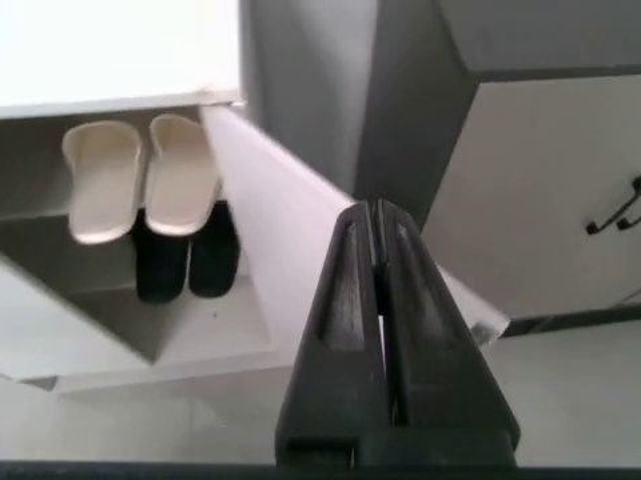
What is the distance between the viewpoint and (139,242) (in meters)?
0.75

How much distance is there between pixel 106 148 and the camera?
1.943ft

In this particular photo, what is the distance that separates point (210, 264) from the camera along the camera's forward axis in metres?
0.73

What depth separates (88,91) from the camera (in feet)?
1.18

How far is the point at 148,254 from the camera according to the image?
734mm

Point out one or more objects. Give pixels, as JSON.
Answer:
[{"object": "black slippers", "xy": [184, 260]}]

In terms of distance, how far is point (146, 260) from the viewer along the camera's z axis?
0.73 metres

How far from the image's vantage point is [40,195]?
1.922 feet

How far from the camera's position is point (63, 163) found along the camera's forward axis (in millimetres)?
611
